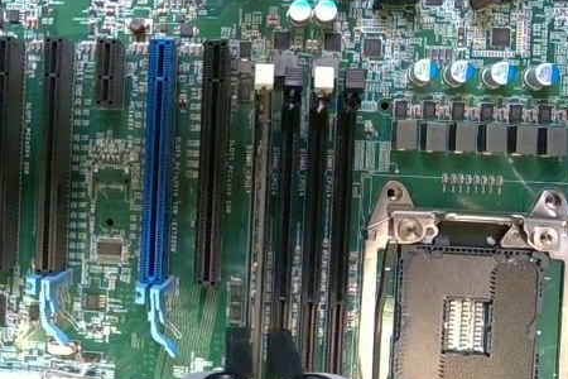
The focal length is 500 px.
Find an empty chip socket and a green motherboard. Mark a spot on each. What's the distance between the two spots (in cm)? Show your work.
Empty chip socket: at (467, 315), depth ≈ 18.2 cm
Green motherboard: at (121, 212), depth ≈ 19.5 cm
Offset across the image ≈ 13.5 cm
Depth offset = 19.5 − 18.2 = 1.3 cm
Straight-line distance = √(offset across the image² + depth offset²) = √(13.5² + 1.3²) = 13.6 cm
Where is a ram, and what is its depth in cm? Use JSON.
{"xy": [260, 212], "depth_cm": 18.7}
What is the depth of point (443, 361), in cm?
18.2
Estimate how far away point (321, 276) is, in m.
0.186
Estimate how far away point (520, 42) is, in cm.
18.0
